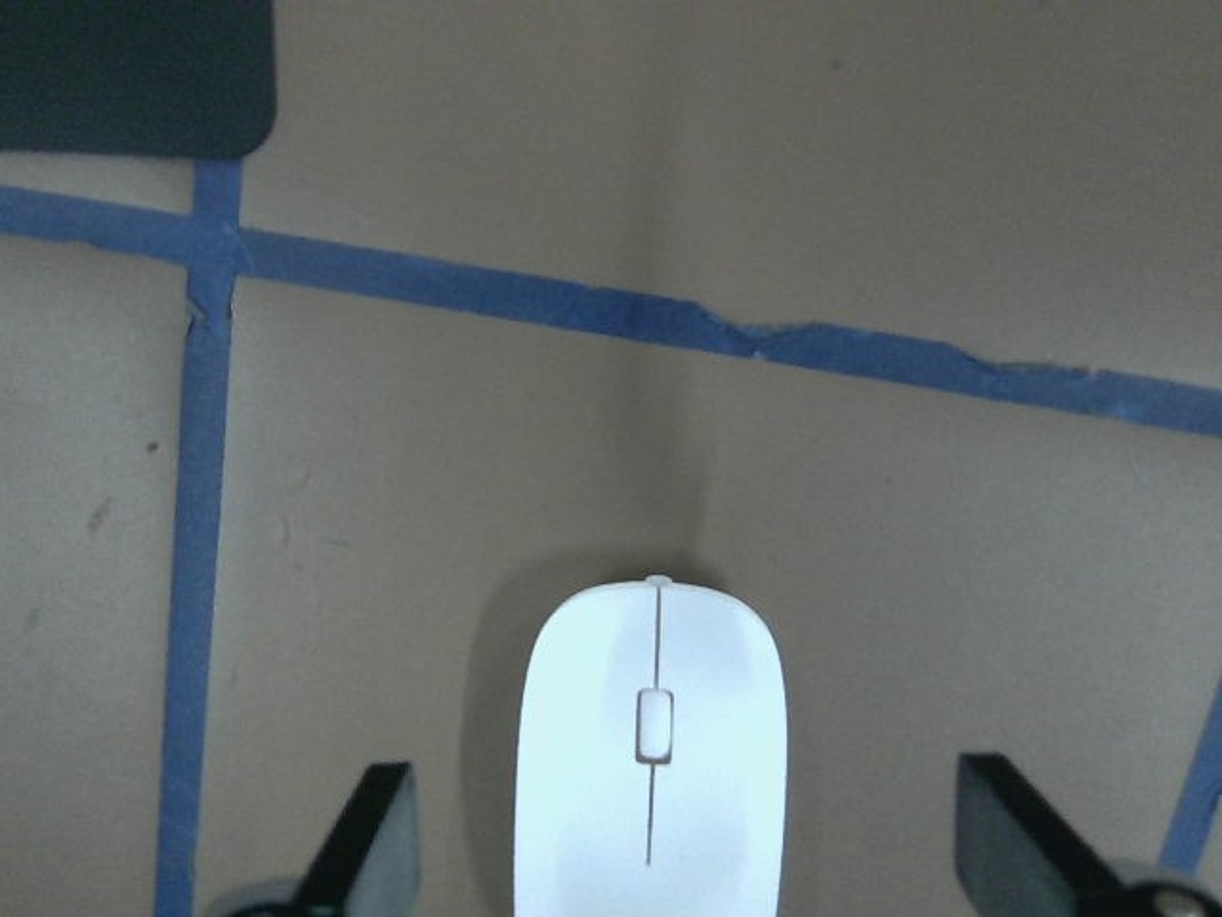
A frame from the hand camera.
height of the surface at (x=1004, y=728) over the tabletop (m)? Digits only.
0.000

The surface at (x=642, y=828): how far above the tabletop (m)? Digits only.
0.025

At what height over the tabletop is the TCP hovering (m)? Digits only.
0.044

